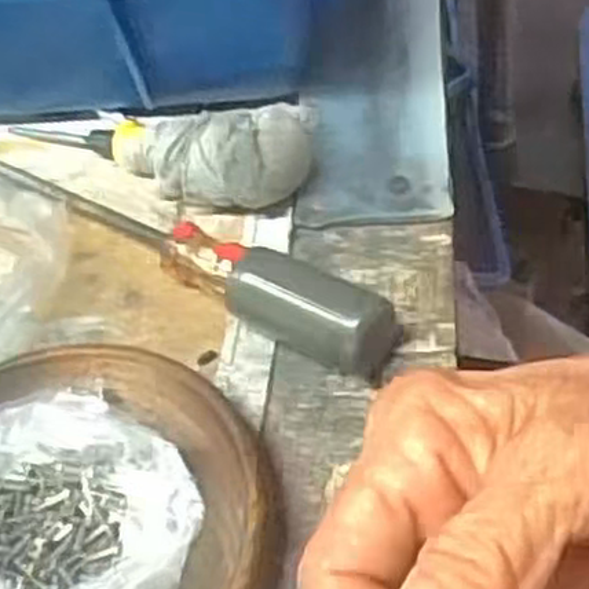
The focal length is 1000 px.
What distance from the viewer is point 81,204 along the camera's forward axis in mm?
343

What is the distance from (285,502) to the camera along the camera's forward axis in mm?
276

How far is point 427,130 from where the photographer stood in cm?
34.1

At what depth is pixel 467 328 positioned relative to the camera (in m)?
0.735

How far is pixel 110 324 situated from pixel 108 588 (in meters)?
0.104

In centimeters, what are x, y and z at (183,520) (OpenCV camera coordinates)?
(-2.8, 5.8, 25.6)

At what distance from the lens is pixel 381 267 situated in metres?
0.320

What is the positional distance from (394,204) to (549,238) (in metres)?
0.798

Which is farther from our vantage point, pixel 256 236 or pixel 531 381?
pixel 256 236

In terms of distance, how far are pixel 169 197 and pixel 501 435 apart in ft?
0.582

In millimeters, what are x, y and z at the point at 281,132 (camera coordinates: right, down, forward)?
(-4, -52, 324)

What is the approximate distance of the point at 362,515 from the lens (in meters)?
0.198

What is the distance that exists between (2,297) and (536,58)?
3.619ft

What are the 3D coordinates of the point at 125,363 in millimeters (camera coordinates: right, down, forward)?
(-49, 20, 293)

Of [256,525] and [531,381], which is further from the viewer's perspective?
[256,525]

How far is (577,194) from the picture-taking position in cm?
108.8

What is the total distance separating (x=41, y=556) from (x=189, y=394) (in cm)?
5.8

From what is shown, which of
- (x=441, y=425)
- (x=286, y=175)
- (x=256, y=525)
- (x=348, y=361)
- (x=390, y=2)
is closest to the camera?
(x=441, y=425)

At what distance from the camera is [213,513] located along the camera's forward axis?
0.879 ft

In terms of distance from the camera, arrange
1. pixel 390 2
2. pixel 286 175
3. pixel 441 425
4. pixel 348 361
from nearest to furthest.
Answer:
pixel 441 425 < pixel 348 361 < pixel 286 175 < pixel 390 2

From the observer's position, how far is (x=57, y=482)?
10.96 inches

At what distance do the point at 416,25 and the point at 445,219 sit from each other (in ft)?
0.291
